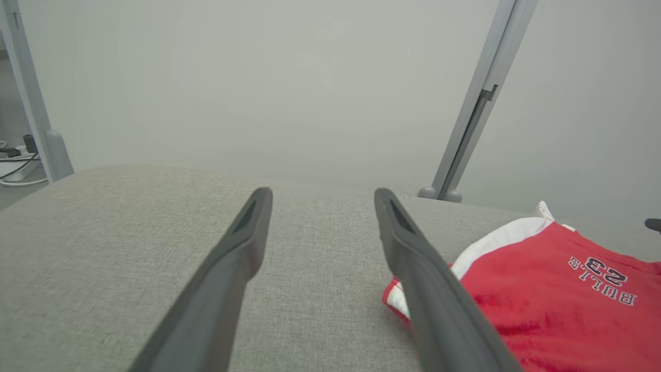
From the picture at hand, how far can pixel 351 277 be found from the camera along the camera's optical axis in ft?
0.759

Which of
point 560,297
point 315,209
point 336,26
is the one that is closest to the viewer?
point 560,297

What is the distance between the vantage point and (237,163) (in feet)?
2.218

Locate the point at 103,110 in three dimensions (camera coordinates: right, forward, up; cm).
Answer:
(-54.0, 62.4, 18.0)

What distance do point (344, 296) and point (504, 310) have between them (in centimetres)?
12.7

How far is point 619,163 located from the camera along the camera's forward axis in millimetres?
623

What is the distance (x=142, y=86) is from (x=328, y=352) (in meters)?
0.678

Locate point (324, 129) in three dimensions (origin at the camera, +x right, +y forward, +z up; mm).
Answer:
(-14, 622, 131)

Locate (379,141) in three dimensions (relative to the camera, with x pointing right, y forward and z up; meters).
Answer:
(0.114, 0.629, 0.104)

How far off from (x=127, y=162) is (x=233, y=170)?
282 mm

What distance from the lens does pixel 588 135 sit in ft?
1.948

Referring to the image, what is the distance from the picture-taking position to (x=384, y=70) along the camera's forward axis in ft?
1.807

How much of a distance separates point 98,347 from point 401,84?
0.587 m

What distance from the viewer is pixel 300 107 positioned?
599 mm

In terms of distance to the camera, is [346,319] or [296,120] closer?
[346,319]

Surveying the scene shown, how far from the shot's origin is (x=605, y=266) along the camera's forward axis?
0.259 metres

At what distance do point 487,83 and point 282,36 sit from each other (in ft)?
1.432

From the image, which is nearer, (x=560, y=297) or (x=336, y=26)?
(x=560, y=297)

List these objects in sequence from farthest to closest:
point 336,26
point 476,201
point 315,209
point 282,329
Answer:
point 476,201, point 336,26, point 315,209, point 282,329

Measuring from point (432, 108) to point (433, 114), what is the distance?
0.53 inches

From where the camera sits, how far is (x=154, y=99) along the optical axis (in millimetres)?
605

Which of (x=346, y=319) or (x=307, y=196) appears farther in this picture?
(x=307, y=196)

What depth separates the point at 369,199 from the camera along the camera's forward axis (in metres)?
0.363
